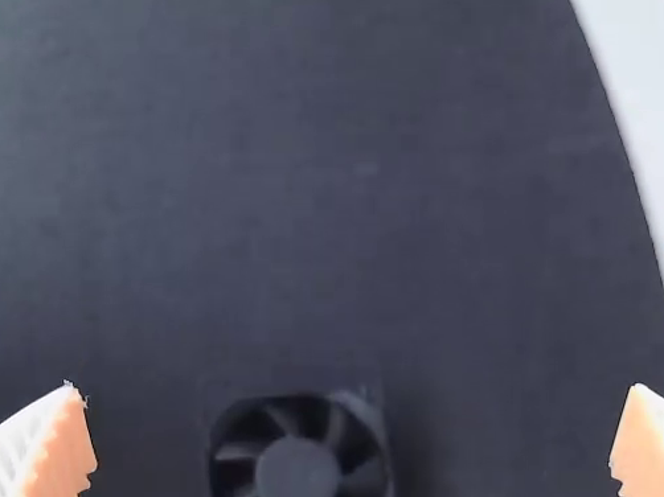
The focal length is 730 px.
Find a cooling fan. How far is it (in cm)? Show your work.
Pixel: (298, 476)
Opposite edges: (212, 484), (389, 471)
Apparent size = sqrt((389 - 212)^2 + (484 - 471)^2) = 177 px
Actual size: about 9.0 cm
Distance = focal length * actual size / apparent size = 730 * 9.0 / 177 = 37.1 cm
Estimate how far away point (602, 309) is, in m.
0.439
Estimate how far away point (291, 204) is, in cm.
46.4
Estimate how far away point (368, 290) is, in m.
0.439
